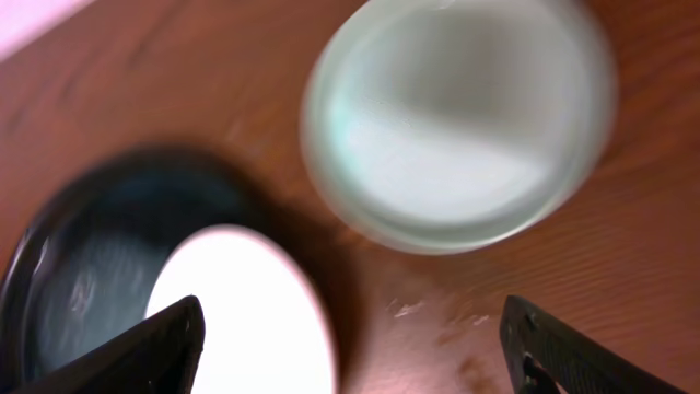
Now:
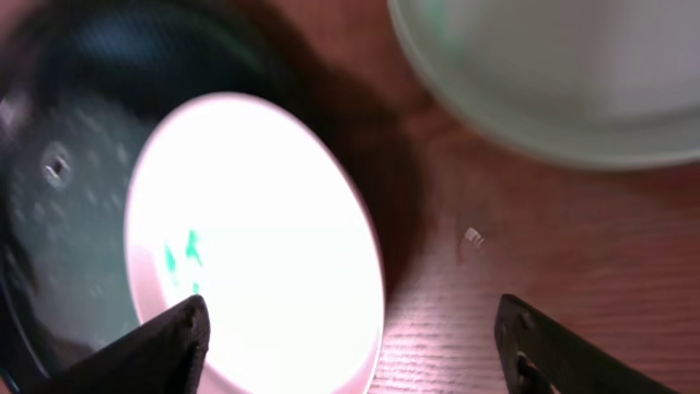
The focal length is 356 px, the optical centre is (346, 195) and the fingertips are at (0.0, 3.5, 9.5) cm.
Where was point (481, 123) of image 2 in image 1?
[378, 233]
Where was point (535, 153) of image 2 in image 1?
[420, 247]
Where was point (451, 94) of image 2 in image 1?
[358, 217]
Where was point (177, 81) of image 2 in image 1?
[181, 221]
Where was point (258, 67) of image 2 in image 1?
[236, 208]
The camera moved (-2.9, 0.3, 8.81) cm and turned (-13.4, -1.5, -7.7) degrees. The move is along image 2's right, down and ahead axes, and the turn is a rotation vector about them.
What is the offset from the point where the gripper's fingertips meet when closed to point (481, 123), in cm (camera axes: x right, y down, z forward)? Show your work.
Match in image 1: (378, 233)
Lens distortion: small
Corrected for the turn = (378, 233) rotated by (13.4, 1.5, 7.7) degrees = (388, 154)
Shift in x = 388 − 481 = -93 px
Pixels from centre = 388 − 346 = 42 px
Depth = (focal length × move right − pixels from centre × move ahead) / shift = (356 × (-2.9) − 42 × 8.81) / (-93) = (-1032.4 − 370.02) / (-93) = -1402.42 / (-93) = 15.1 cm
Right of the camera = (x − centre x) × depth / focal length = (481 − 346) × 15.1 / 356 = 5.7 cm
Down from the camera = (y − centre y) × depth / focal length = (123 − 195) × 15.1 / 356 = -3.1 cm
Offset = (right, down, depth) − fingertips = (5.7, -3.1, 15.1) − (0.0, 3.5, 9.5) = (5.7, -6.6, 5.6) cm
Between the fingers? no
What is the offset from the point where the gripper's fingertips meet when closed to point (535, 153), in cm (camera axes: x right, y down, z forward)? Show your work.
Match in image 1: (420, 247)
Lens distortion: small
Corrected for the turn = (420, 247) rotated by (13.4, 1.5, 7.7) degrees = (427, 174)
Shift in x = 427 − 535 = -108 px
Pixels from centre = 427 − 346 = 81 px
Depth = (focal length × move right − pixels from centre × move ahead) / shift = (356 × (-2.9) − 81 × 8.81) / (-108) = (-1032.4 − 713.61) / (-108) = -1746.01 / (-108) = 16.2 cm
Right of the camera = (x − centre x) × depth / focal length = (535 − 346) × 16.2 / 356 = 8.6 cm
Down from the camera = (y − centre y) × depth / focal length = (153 − 195) × 16.2 / 356 = -1.9 cm
Offset = (right, down, depth) − fingertips = (8.6, -1.9, 16.2) − (0.0, 3.5, 9.5) = (8.6, -5.4, 6.7) cm
Between the fingers? no
